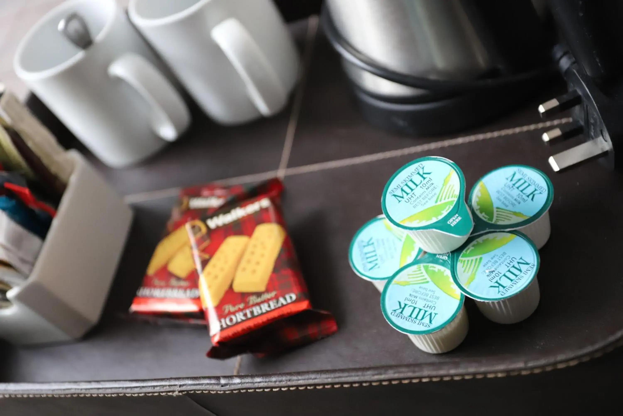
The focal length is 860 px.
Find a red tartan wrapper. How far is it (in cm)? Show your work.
Pixel: (253, 280)
Opposite edges: (230, 204), (275, 352)
Size in pixels = sqrt((275 - 230)^2 + (352 - 204)^2) = 155 px
Physical size: about 7.5 cm
Distance from the camera = focal length * physical size / size in pixels = 860 * 7.5 / 155 = 41.6 cm
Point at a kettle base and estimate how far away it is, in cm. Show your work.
Pixel: (443, 110)
Opposite edges: (365, 117), (539, 91)
Size in pixels = sqrt((539 - 365)^2 + (117 - 91)^2) = 176 px
Physical size: about 8.9 cm
Distance from the camera = focal length * physical size / size in pixels = 860 * 8.9 / 176 = 43.5 cm
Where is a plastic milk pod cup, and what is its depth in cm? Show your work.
Pixel: (427, 304)
Opposite edges: (409, 264), (445, 352)
Size in pixels = sqrt((445 - 409)^2 + (352 - 264)^2) = 95 px
Physical size: about 4.0 cm
Distance from the camera = focal length * physical size / size in pixels = 860 * 4.0 / 95 = 36.2 cm
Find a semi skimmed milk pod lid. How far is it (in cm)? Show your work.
Pixel: (428, 197)
Opposite edges: (385, 186), (468, 209)
Size in pixels = sqrt((468 - 385)^2 + (209 - 186)^2) = 86 px
Physical size: about 3.7 cm
Distance from the camera = focal length * physical size / size in pixels = 860 * 3.7 / 86 = 37.0 cm
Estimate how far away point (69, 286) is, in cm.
44.7
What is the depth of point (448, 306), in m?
0.361
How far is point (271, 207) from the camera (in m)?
0.451
